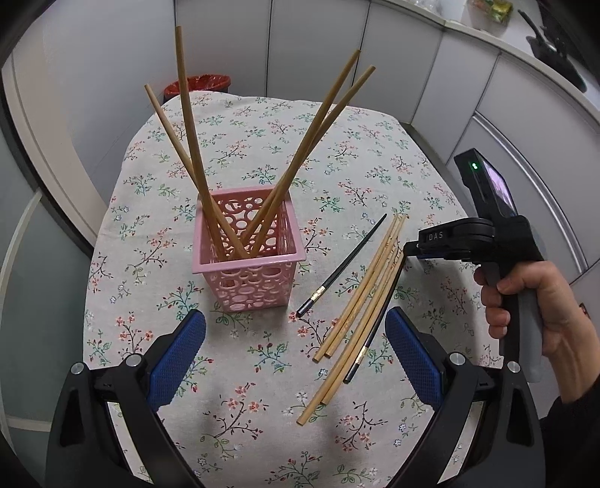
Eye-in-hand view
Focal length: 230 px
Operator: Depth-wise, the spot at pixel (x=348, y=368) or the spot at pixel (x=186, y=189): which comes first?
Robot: spot at pixel (x=348, y=368)
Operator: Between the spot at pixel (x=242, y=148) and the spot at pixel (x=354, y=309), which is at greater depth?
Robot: spot at pixel (x=242, y=148)
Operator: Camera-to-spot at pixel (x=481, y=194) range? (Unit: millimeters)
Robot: 153
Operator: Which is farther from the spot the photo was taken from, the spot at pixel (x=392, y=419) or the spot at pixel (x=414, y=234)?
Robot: spot at pixel (x=414, y=234)
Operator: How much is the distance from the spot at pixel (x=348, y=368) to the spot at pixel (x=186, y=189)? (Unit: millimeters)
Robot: 311
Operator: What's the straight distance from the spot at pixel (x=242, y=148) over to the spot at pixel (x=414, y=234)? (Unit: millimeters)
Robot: 310
